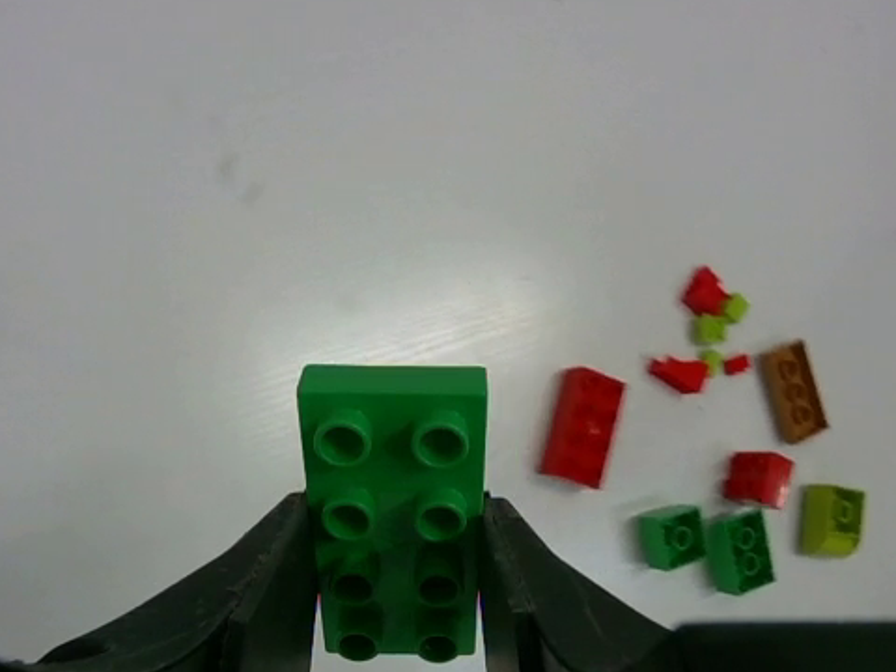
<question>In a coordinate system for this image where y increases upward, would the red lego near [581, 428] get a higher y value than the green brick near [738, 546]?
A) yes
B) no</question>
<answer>A</answer>
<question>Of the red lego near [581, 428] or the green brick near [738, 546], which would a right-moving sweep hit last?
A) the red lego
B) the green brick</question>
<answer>B</answer>
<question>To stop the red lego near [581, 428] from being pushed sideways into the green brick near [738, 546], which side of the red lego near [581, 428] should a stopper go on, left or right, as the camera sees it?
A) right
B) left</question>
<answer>A</answer>
